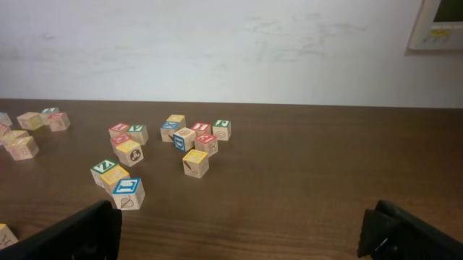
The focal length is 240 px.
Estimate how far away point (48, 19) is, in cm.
57.8
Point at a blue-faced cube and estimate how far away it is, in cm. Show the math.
Pixel: (129, 191)
Endpoints: (112, 195), (144, 193)
Size in pixels = √((144 − 112)² + (195 − 193)²) = 32 px
True size ≈ 4.0 cm
Distance from the camera = focal length × true size ÷ size in pixels = 240 × 4.0 ÷ 32 = 30.0 cm
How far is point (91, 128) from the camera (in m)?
0.52
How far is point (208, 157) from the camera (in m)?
0.42
